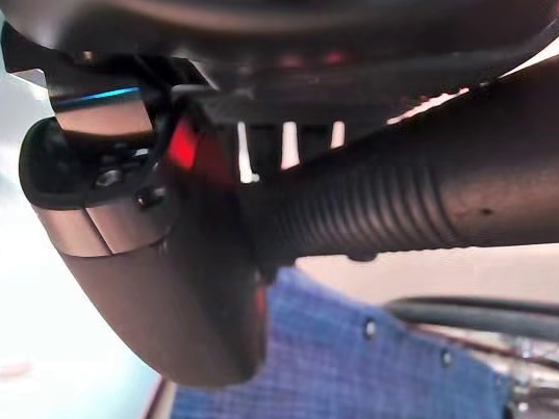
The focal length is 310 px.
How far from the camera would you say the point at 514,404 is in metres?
0.334

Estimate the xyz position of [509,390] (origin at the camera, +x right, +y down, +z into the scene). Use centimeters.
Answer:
(24.2, 19.1, 32.3)

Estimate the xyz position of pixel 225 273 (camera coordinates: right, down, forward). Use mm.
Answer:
(-12, 15, 70)

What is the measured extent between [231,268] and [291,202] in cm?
2.1

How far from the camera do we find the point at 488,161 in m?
0.052

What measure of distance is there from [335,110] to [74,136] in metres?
0.049

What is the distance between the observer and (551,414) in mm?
361

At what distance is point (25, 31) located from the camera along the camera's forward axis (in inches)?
1.83

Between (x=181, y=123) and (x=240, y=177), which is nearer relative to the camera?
(x=181, y=123)

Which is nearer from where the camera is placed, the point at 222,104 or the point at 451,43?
the point at 451,43

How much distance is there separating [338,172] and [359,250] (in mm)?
18

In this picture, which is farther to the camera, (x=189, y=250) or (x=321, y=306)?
(x=321, y=306)

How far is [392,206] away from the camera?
0.060 meters

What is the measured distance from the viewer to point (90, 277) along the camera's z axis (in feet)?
0.191

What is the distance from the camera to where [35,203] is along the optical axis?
0.050 m

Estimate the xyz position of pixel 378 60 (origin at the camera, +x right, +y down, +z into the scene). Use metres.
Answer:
(0.015, -0.023, 0.050)

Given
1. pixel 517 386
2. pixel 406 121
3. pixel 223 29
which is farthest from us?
pixel 517 386

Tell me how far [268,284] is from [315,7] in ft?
0.213

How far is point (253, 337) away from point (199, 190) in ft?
0.148

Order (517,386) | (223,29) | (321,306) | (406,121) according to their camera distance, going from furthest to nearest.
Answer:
(517,386)
(321,306)
(406,121)
(223,29)

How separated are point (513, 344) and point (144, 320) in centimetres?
36.7

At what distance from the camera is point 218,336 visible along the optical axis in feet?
0.240

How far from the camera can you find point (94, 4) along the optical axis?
0.039 m
